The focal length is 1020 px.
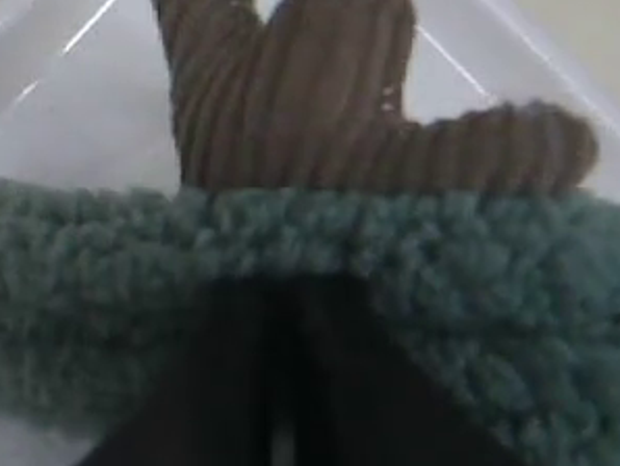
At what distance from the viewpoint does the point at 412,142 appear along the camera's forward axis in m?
0.120

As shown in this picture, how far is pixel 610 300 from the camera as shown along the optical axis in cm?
11.4

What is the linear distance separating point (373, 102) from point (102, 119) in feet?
0.456

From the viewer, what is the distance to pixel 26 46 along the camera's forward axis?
0.240 metres

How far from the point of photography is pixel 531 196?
116 millimetres

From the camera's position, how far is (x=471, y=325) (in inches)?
4.53

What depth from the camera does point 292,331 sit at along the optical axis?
10.9 centimetres

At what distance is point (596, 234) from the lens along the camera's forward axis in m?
0.114

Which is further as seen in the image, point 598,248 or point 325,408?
point 598,248

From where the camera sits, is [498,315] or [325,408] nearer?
[325,408]

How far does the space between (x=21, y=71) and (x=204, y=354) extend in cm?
16.4

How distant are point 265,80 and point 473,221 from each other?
29mm

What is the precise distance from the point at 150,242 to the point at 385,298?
1.14 inches

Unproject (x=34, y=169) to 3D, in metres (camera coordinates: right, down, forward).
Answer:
(-0.066, -0.015, 0.243)

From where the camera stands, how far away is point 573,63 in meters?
0.277

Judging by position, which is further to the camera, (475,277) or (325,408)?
(475,277)

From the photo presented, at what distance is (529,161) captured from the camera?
11.6cm

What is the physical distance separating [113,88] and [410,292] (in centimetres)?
15.1

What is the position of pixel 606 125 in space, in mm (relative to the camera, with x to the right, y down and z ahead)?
(79, -29, 279)

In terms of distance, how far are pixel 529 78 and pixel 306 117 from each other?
0.550ft

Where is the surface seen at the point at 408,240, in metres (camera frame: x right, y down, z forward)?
(0.011, 0.001, 0.115)
